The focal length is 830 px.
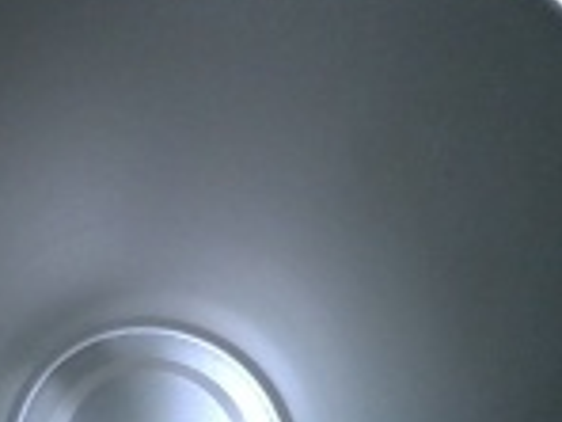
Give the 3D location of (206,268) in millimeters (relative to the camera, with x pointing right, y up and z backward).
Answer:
(-11, -8, -122)

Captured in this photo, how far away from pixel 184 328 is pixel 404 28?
5.7 cm

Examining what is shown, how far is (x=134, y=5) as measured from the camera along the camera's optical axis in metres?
0.095

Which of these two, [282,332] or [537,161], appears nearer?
[537,161]

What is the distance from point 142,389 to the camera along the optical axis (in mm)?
122

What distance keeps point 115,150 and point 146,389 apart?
0.124ft

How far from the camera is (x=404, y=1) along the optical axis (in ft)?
0.308

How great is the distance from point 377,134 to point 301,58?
13mm

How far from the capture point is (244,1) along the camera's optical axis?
0.317ft

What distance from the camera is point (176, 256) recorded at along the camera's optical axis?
0.397 ft

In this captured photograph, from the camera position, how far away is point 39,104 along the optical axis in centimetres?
9.6

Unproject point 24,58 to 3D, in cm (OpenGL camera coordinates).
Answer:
(-3.0, 1.8, -9.2)

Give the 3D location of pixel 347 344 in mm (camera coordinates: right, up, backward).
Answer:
(8, -17, -112)

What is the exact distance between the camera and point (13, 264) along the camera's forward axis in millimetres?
105

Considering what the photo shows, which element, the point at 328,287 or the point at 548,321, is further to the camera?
the point at 328,287

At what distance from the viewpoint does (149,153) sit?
10.9 cm

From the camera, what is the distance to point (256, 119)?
0.105 metres

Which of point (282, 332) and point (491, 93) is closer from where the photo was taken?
point (491, 93)

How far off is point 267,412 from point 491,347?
0.128 feet

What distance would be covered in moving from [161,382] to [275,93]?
4.8cm

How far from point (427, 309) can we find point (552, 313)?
17 mm
